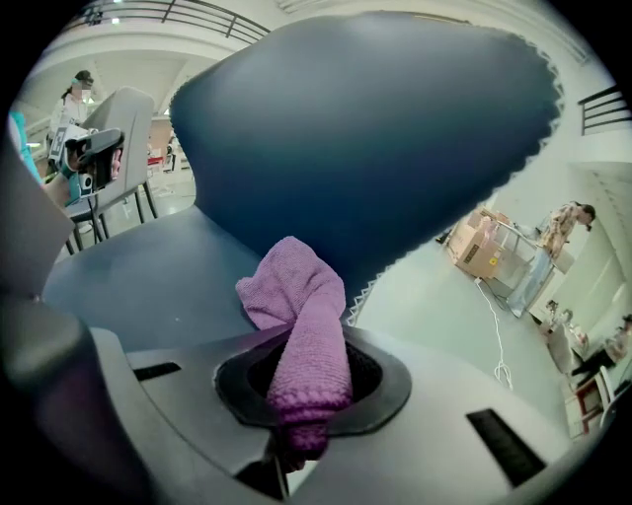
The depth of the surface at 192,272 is 0.14 meters.
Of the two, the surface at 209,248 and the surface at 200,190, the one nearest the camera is the surface at 209,248.
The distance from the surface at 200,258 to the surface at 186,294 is 0.05 meters.
